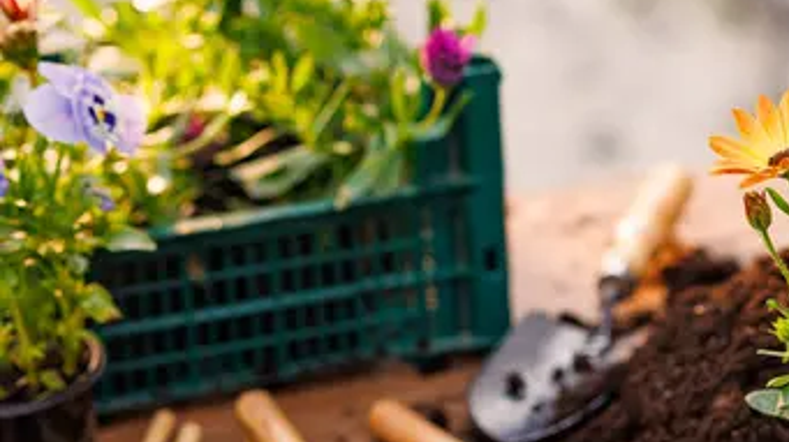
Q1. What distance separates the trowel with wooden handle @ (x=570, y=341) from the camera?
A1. 2.13 metres

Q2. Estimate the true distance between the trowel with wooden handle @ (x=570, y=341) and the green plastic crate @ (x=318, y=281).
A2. 0.19 metres

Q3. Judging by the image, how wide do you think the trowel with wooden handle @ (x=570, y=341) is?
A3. 0.07 metres

